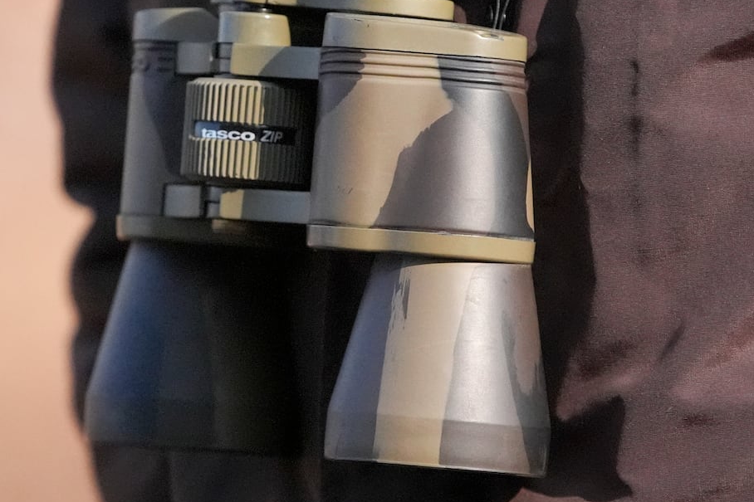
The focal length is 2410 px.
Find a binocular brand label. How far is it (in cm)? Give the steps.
Location: (245, 134)
Endpoints: (192, 128), (296, 137)
Span in pixels = √((296 - 192)² + (137 - 128)²) = 104 px
Physical span ≈ 3.2 cm
Distance = focal length · physical span / span in pixels = 2410 · 3.2 / 104 = 74.2 cm
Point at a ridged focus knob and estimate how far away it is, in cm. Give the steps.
Location: (247, 132)
Endpoints: (185, 121), (310, 143)
Span in pixels = √((310 - 185)² + (143 - 121)²) = 127 px
Physical span ≈ 3.9 cm
Distance = focal length · physical span / span in pixels = 2410 · 3.9 / 127 = 74.0 cm
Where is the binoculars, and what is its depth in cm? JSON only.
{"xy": [329, 170], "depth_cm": 71.6}
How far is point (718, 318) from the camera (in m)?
0.70
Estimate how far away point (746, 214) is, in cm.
69.9
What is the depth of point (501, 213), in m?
0.71
